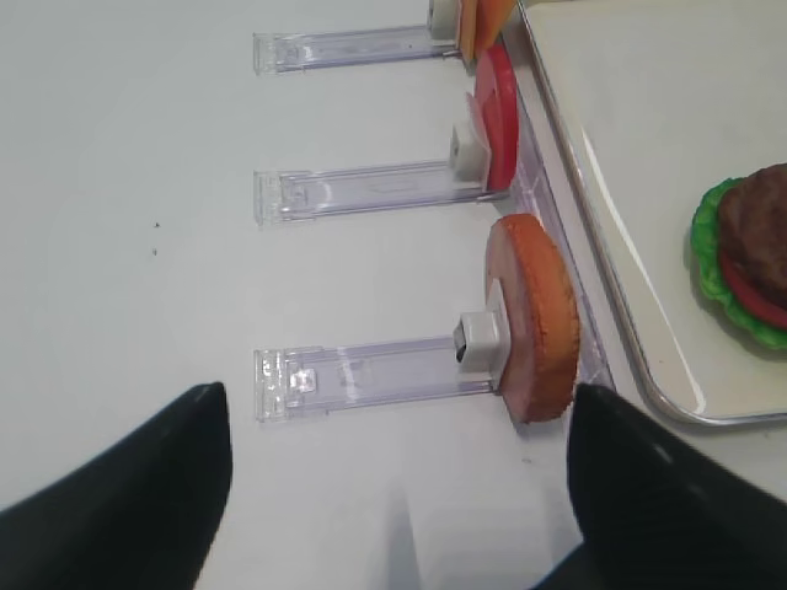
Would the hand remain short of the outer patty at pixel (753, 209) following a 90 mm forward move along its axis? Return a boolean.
true
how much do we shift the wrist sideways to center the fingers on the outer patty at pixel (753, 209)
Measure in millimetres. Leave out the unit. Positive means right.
+189
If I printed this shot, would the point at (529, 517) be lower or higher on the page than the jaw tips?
lower
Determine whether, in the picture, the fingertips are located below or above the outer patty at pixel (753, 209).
below
